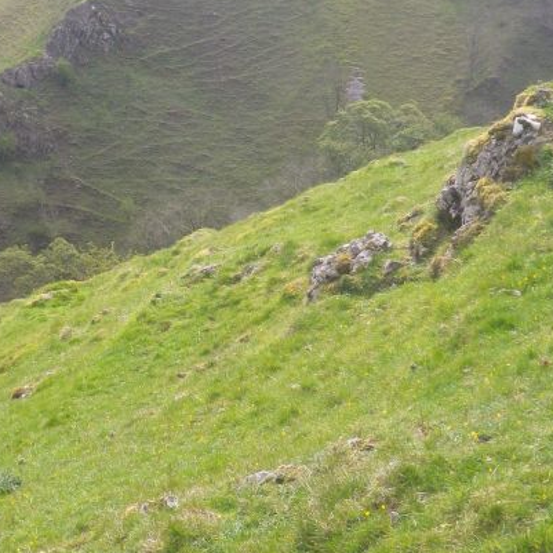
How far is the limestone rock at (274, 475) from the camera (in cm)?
910.0
